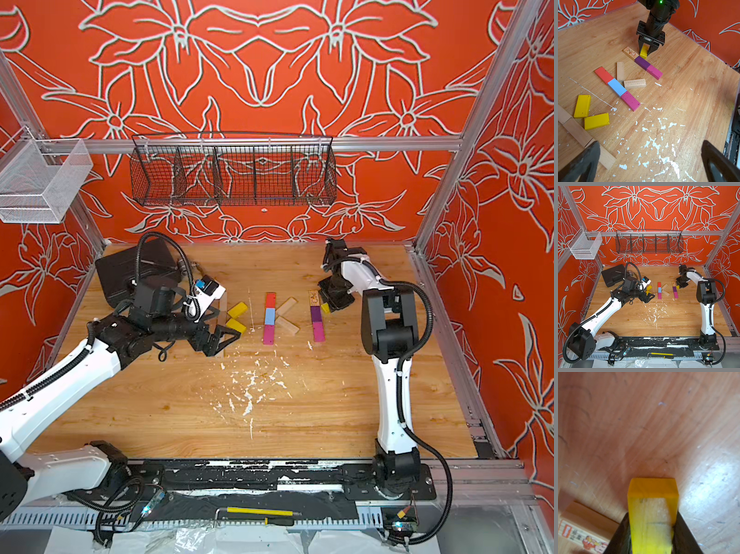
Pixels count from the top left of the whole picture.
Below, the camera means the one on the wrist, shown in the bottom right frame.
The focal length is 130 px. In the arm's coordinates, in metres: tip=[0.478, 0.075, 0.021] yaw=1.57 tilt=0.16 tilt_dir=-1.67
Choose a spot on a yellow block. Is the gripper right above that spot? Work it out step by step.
Yellow block: pixel (653, 518)
Spot straight below the gripper: (653, 518)
Offset right in the picture ~ 0.002 m
Offset up in the picture ~ 0.016 m
Picture right, in the arm's axes = (cos(yaw), sin(yaw)) = (cos(1.57), sin(1.57)) = (0.001, 1.000)
Picture up, in the arm's axes = (-sin(yaw), cos(yaw)) = (-1.000, 0.001)
Move = offset right * picture right + offset up * picture up = 0.002 * (0.001, 1.000) + 0.016 * (-1.000, 0.001) = (-0.016, 0.002) m
New position = tip + move = (0.478, 0.075) + (-0.016, 0.002) = (0.462, 0.077) m
Distance to move = sqrt((-0.016)**2 + 0.002**2) = 0.016 m
Lined up (within 0.02 m)? 0.016 < 0.02, so yes
